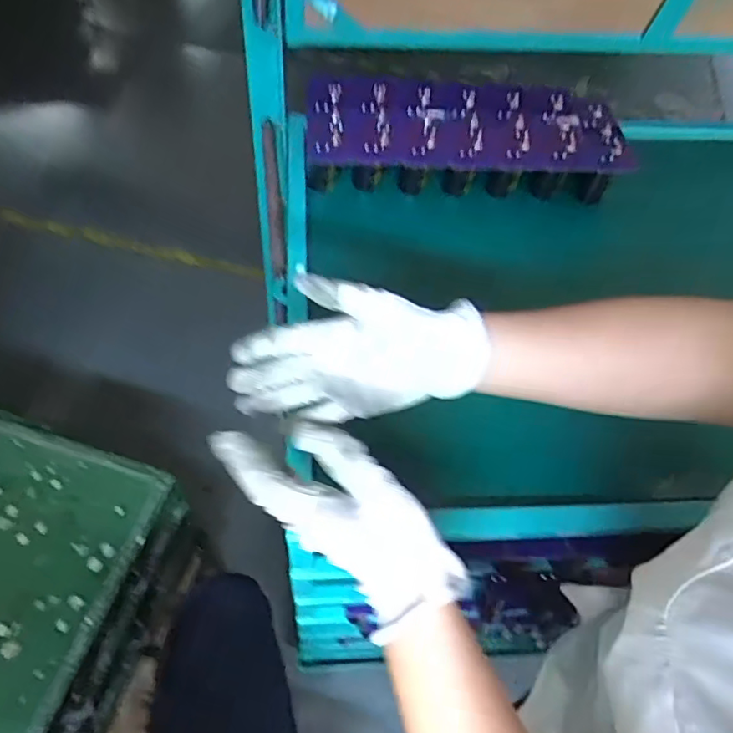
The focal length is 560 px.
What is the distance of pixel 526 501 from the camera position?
464 millimetres

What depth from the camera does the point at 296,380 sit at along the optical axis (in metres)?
0.423

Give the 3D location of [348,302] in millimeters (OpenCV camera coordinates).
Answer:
(-13, -43, 378)

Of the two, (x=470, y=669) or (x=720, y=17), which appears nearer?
(x=470, y=669)

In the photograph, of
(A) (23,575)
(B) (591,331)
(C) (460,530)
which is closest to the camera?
(B) (591,331)

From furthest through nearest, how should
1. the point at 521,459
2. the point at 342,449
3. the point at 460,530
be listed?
the point at 521,459 > the point at 460,530 > the point at 342,449

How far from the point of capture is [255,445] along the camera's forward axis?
343 mm

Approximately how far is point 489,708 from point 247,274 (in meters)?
1.658

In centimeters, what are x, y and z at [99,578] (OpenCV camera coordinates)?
(-42.0, 33.3, 85.0)

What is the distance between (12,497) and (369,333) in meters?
0.835

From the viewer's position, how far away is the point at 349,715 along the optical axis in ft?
3.877

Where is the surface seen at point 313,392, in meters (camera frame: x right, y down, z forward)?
(-0.041, 0.020, 0.429)

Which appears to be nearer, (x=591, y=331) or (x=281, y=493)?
(x=281, y=493)

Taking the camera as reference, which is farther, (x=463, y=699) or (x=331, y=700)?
(x=331, y=700)

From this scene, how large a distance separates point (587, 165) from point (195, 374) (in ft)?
4.894

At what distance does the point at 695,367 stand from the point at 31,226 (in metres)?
2.005

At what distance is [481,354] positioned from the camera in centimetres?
40.5

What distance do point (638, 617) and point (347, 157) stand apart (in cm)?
52.5

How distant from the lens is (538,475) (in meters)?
0.511

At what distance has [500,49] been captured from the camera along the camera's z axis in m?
0.673

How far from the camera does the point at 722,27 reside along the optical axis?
2.187ft

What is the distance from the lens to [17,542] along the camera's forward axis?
34.12 inches

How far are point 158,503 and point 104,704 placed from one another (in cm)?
38.4
